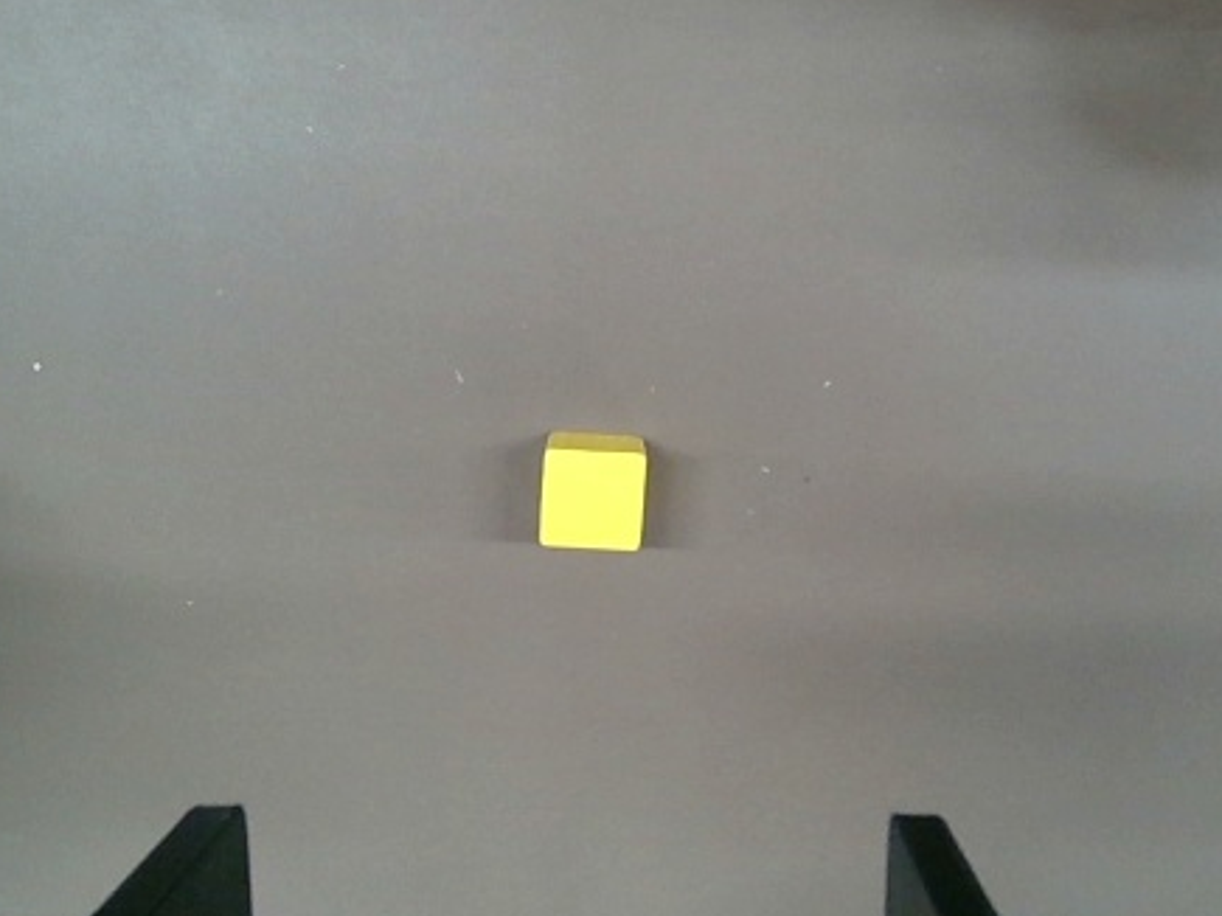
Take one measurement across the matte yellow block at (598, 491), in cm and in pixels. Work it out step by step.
True size ≈ 5.3 cm
Edge pixels: (539, 488), (648, 495)
Size in the image = sqrt((648 - 539)^2 + (495 - 488)^2) = 109 px
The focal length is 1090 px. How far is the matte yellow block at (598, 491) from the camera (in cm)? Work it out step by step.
Depth = focal length * true size / size in the image = 1090 * 5.3 / 109 = 53.0 cm
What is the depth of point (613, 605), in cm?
59.5
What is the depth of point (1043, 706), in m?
0.608
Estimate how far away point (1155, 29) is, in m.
0.538
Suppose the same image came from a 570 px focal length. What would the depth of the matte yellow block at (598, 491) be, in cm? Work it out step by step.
Depth = focal length * true size / size in the image = 570 * 5.3 / 109 = 27.7 cm
